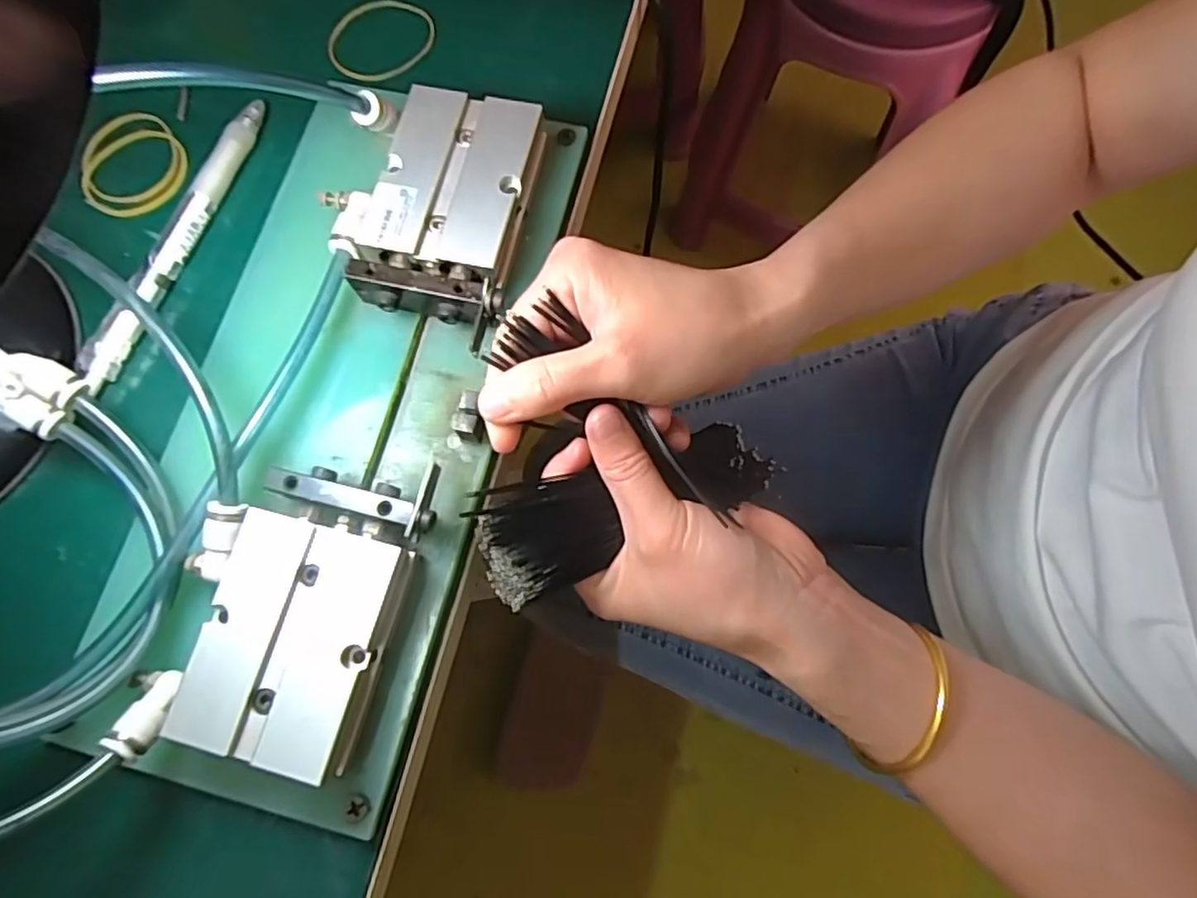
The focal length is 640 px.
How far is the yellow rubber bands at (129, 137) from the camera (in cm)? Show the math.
Edge pixels: (79, 165), (189, 165)
Physical size across the line of sight: about 4.9 cm
Size in pixels = 189 - 79 = 110 px
Depth = focal length * physical size / size in pixels = 640 * 4.9 / 110 = 28.5 cm
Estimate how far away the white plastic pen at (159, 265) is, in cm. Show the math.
Edge pixels: (260, 99), (87, 389)
Physical size across the line of sight: about 14.1 cm
Size in pixels = sqrt((260 - 87)^2 + (389 - 99)^2) = 338 px
Depth = focal length * physical size / size in pixels = 640 * 14.1 / 338 = 26.7 cm
